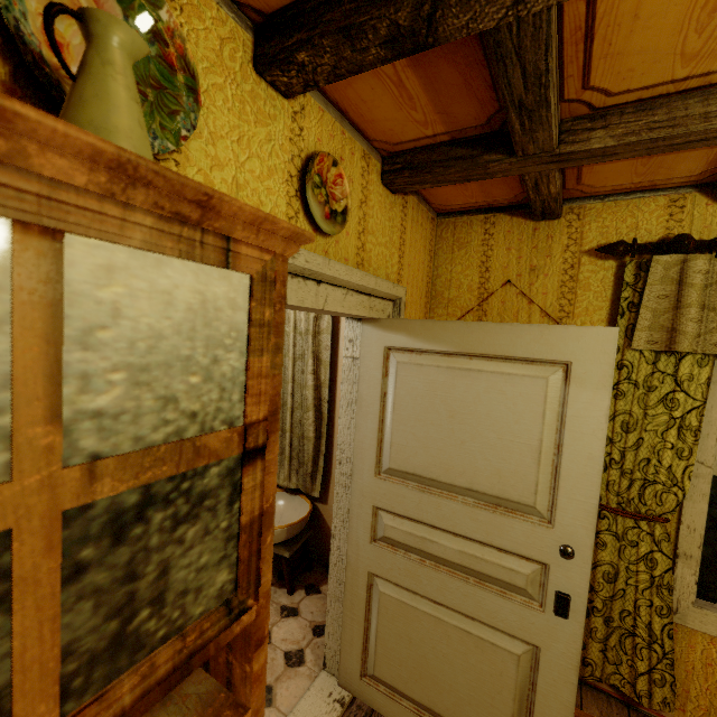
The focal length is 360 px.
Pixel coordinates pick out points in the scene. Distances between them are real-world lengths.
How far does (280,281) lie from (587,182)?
206 cm

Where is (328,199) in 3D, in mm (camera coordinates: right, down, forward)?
(-119, -635, 1436)

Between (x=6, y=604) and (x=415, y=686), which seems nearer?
(x=6, y=604)

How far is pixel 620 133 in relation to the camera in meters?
1.32

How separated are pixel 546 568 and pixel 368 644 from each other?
1.11 metres

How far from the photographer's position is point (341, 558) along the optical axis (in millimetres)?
2049

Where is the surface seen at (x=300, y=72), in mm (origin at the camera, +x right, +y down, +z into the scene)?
(-173, -856, 1072)

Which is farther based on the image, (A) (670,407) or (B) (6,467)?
(A) (670,407)

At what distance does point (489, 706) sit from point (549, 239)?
8.06 feet

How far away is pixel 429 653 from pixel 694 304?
2.15 meters

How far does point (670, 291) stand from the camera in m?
1.79

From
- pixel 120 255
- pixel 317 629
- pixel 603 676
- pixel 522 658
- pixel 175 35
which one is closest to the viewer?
pixel 120 255

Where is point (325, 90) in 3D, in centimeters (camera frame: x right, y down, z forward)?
(-12, -100, 133)

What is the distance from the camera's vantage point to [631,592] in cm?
196

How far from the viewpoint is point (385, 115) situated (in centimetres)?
146

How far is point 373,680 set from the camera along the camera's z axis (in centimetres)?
195

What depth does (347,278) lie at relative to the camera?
1.49 metres

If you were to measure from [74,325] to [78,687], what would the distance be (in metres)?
0.40

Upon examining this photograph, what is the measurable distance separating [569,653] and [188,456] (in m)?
1.81

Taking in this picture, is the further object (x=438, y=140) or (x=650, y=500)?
(x=650, y=500)

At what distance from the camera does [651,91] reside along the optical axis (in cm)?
122

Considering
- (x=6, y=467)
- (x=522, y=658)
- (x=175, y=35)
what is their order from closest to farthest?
(x=6, y=467)
(x=175, y=35)
(x=522, y=658)

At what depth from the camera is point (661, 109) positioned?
1259 mm
